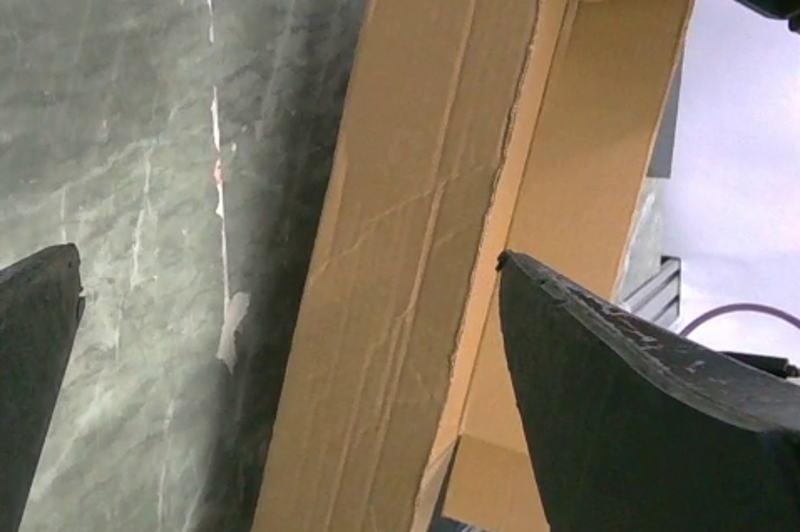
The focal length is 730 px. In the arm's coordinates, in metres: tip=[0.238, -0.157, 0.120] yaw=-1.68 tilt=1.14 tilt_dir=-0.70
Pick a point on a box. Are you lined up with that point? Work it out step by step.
Box: at (523, 30)
Spot straight below the gripper: (19, 224)
Offset right in the image ≈ 0.081 m
Offset up in the image ≈ 0.057 m
Image right, in the arm's axes = (cos(yaw), sin(yaw)) = (cos(-1.68), sin(-1.68)) = (-0.109, -0.994)
Image up, in the arm's axes = (-sin(yaw), cos(yaw)) = (0.994, -0.109)
Move = offset right × image right + offset up × image up = 0.081 × (-0.109, -0.994) + 0.057 × (0.994, -0.109) = (0.048, -0.087) m
Goal = tip + move = (0.238, -0.157) + (0.048, -0.087) = (0.286, -0.244) m
Length of the move = √(0.048² + (-0.087)²) = 0.099 m
Lined up (within 0.02 m)? 0.099 ≥ 0.02, so no
